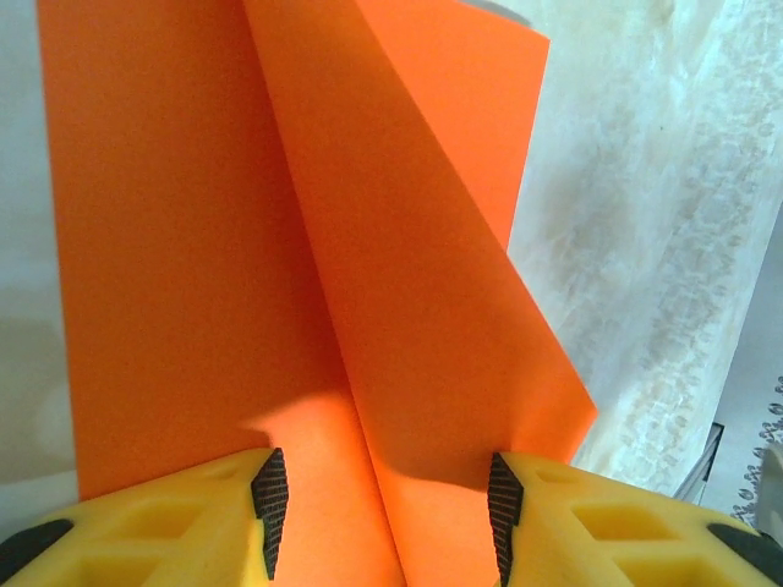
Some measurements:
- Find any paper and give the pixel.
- <184, 245>
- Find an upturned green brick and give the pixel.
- no upturned green brick in view
